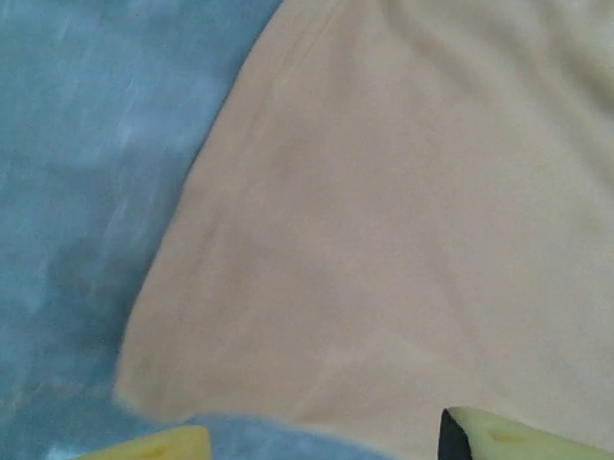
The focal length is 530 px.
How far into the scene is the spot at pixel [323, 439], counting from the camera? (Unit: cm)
19.8 cm
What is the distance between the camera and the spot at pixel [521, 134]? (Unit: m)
0.215 m
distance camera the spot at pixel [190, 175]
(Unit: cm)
17.6 cm
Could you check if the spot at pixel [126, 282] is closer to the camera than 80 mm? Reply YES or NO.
NO
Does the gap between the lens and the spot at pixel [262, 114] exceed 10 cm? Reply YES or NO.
YES
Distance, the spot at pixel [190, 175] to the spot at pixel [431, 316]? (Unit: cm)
10.7 cm
